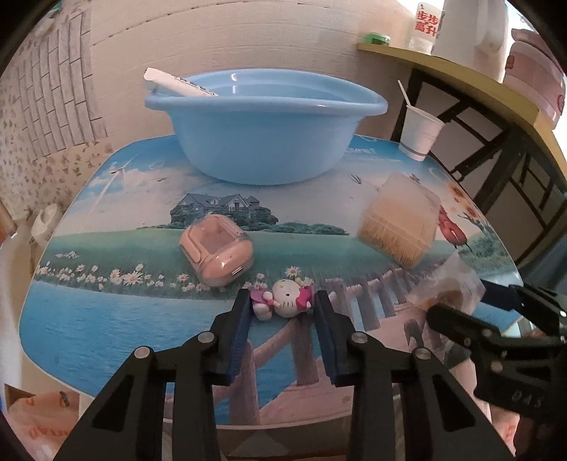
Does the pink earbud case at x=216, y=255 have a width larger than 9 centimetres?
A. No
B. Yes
A. No
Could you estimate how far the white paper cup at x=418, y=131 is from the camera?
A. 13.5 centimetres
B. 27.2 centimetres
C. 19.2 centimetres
B. 27.2 centimetres
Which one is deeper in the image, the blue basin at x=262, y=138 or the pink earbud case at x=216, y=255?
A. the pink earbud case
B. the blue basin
B. the blue basin
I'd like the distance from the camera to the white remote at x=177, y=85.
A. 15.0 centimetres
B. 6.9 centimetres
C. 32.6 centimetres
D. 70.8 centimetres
A. 15.0 centimetres
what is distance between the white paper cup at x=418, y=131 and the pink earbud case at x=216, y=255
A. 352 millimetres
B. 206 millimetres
A. 352 millimetres
